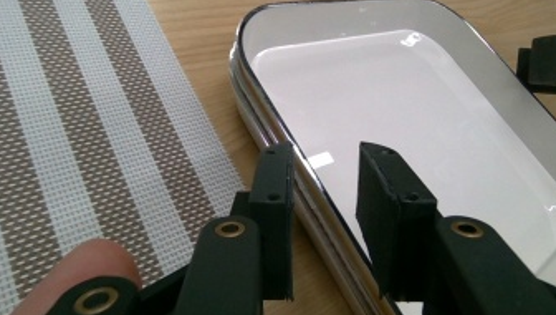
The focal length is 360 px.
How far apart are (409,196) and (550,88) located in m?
0.17

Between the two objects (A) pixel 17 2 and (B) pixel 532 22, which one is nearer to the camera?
(A) pixel 17 2

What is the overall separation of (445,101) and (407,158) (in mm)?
49

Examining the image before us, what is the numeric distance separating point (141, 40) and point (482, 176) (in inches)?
6.64

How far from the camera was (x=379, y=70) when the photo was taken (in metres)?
0.18

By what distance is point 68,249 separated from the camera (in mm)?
105

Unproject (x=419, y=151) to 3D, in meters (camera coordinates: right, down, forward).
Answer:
(0.067, -0.003, 0.167)

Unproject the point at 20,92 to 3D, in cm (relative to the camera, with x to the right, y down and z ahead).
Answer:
(-8.6, -2.2, 12.4)

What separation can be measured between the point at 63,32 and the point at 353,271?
13.8 centimetres

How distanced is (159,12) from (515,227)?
19.3 cm

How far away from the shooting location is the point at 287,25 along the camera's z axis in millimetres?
157

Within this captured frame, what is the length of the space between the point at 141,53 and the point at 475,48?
177 millimetres

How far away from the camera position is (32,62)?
13.1cm

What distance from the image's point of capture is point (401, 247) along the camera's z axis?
71 mm

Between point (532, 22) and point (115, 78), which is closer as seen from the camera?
point (115, 78)

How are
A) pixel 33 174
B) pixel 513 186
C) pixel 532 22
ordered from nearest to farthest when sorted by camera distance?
pixel 33 174, pixel 513 186, pixel 532 22

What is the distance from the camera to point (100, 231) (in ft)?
0.36

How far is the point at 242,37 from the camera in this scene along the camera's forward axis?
0.12m

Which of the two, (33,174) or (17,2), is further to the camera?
(17,2)

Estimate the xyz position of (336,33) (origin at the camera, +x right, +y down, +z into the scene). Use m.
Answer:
(0.030, -0.062, 0.179)

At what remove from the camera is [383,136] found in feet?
0.55

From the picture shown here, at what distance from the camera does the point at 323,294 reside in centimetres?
12.6

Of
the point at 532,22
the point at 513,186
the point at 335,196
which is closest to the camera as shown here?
the point at 335,196
